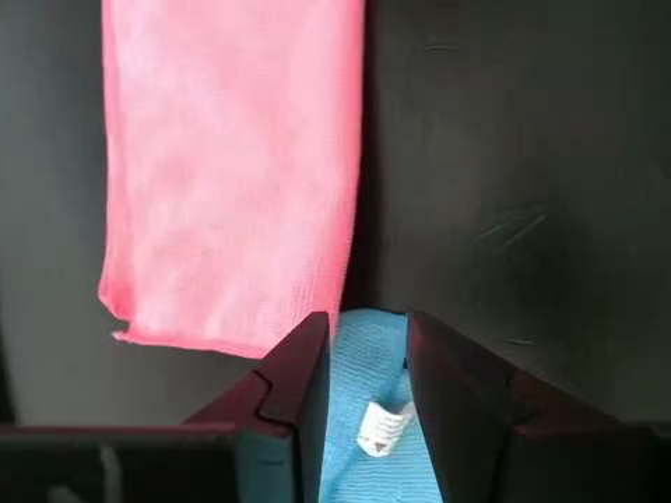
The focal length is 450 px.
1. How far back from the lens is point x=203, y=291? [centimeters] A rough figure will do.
22cm
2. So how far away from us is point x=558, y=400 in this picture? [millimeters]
65mm
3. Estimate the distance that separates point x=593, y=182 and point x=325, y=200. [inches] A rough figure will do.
4in
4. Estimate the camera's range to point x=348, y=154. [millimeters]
188mm
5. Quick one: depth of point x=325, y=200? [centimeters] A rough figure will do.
19cm
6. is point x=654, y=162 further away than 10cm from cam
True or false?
true
